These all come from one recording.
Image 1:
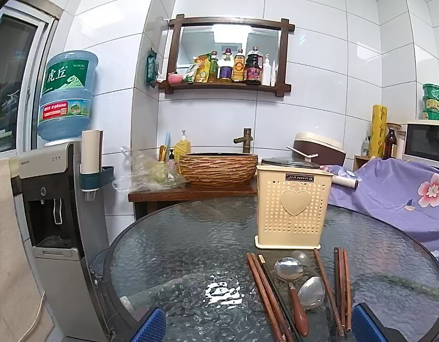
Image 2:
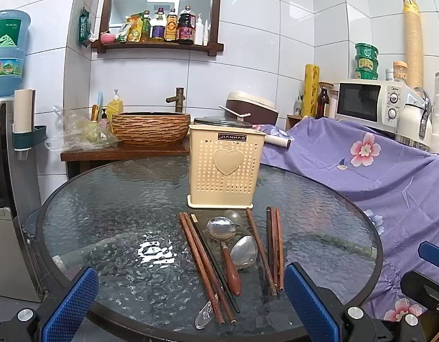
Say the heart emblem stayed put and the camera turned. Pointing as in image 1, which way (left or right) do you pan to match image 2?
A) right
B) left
A
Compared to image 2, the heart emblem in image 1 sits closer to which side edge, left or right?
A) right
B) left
A
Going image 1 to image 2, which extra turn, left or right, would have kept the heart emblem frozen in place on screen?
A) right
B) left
B
